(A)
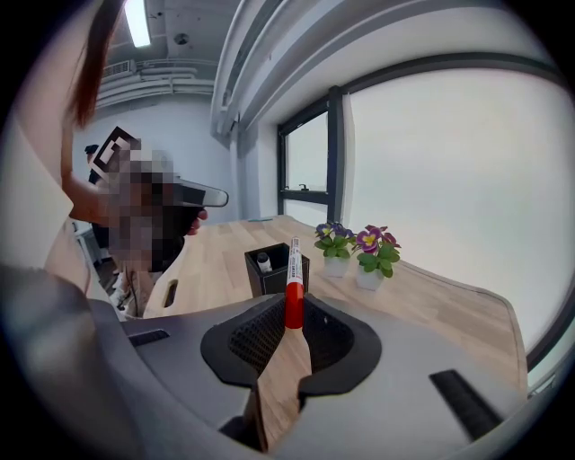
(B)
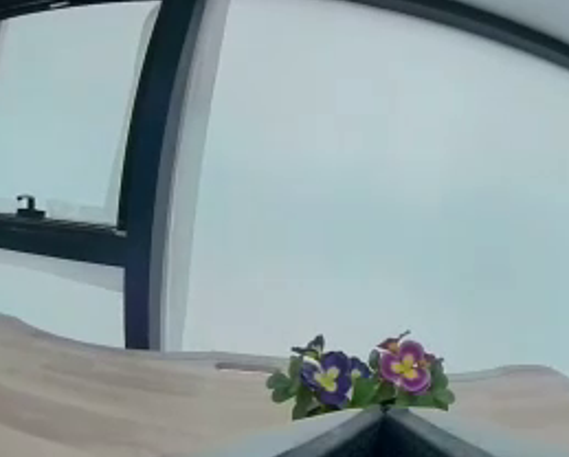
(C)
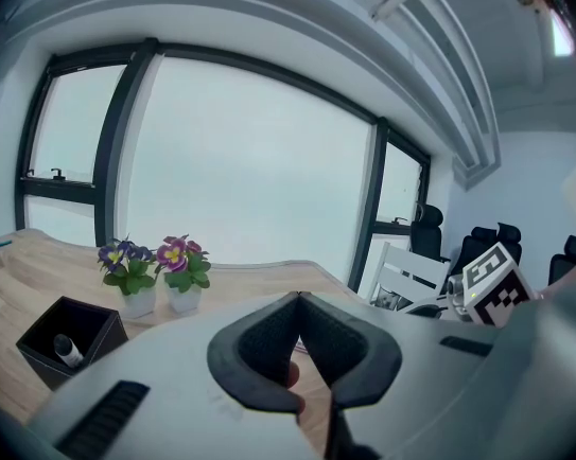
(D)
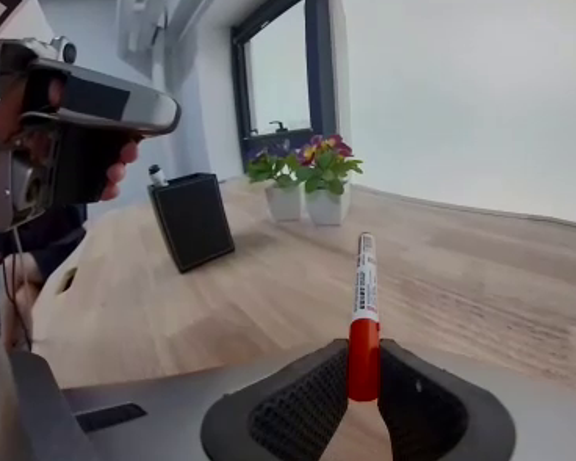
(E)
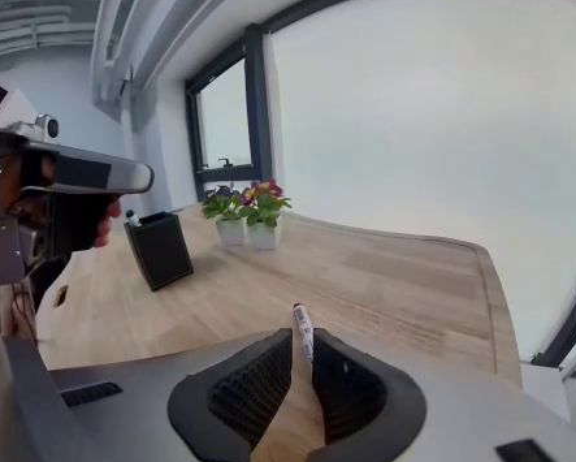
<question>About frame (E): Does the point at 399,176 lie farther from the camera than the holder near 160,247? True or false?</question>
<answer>True</answer>
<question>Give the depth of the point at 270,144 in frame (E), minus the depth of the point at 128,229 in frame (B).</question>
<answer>210 mm</answer>
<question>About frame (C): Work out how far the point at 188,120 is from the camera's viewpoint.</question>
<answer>645 mm</answer>
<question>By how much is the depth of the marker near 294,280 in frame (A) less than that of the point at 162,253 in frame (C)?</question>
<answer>130 mm</answer>
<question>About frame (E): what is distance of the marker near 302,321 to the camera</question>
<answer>209 mm</answer>
